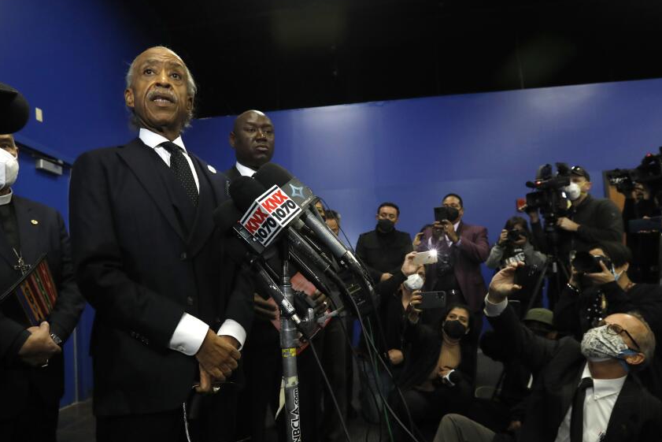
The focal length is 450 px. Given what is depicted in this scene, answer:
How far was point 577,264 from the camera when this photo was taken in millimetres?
2828

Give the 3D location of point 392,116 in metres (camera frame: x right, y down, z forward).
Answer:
(0.78, -1.34, 6.06)

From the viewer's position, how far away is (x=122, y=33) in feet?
16.7

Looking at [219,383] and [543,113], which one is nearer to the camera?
[219,383]

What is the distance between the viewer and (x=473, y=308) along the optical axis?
178 inches

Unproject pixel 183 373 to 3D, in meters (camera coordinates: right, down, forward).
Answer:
(-0.35, 0.36, 1.04)

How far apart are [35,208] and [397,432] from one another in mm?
2520

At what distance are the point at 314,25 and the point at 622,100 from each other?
4.08m

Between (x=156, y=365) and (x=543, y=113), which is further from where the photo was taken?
(x=543, y=113)

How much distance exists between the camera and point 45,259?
1.50 metres

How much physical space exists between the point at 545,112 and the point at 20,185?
18.8ft

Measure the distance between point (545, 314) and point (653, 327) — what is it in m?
0.76

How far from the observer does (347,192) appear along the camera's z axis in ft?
19.5

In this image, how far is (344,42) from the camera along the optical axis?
7078 millimetres

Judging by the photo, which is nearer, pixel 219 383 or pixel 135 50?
pixel 219 383

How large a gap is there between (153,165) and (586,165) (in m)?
5.91

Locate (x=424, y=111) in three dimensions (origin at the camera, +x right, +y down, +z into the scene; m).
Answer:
(1.19, -1.39, 6.06)

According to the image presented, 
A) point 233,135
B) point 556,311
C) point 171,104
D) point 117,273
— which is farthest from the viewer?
point 556,311

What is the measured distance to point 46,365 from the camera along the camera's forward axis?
140 centimetres

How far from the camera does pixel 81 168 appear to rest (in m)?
1.12

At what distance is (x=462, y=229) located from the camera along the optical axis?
478cm

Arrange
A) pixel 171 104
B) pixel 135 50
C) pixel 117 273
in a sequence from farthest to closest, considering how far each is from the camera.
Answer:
pixel 135 50, pixel 171 104, pixel 117 273

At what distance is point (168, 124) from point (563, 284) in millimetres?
3483
